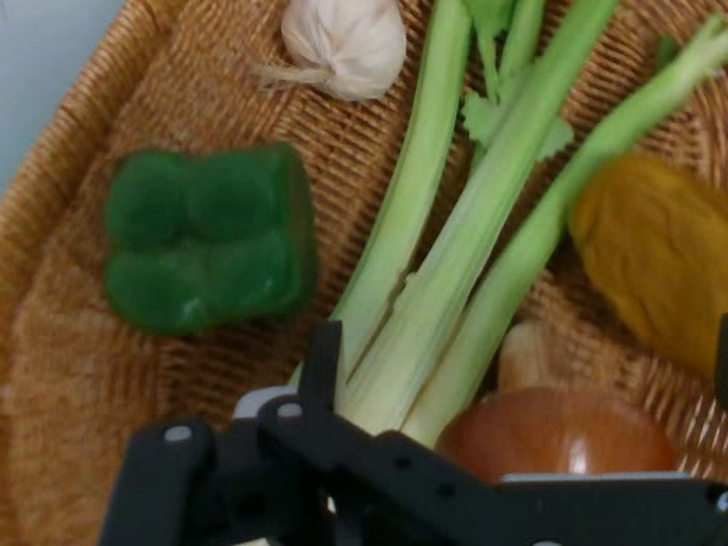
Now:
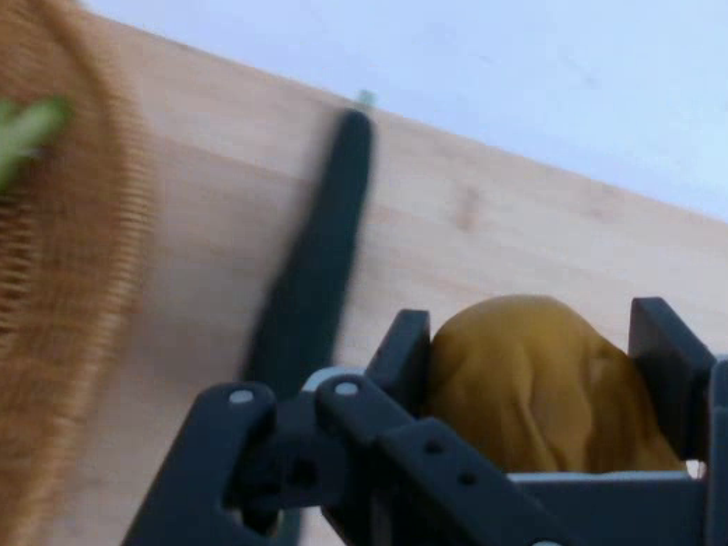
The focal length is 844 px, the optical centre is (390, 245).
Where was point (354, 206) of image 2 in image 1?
out of view
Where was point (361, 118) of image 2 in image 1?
out of view
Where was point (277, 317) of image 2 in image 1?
out of view
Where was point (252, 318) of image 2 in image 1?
out of view
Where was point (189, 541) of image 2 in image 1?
on the gripper
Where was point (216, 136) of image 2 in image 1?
out of view
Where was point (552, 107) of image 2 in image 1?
out of view
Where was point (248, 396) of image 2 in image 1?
on the gripper
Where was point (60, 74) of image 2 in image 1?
out of view
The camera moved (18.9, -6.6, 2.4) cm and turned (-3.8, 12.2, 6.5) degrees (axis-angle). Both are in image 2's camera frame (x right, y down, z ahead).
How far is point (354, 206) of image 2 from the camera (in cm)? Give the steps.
Same point in image 1: out of view, so can't triangulate
Depth by eye: about 35.4 cm
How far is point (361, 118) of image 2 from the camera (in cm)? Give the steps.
Same point in image 1: out of view, so can't triangulate
Depth by eye: about 36.5 cm
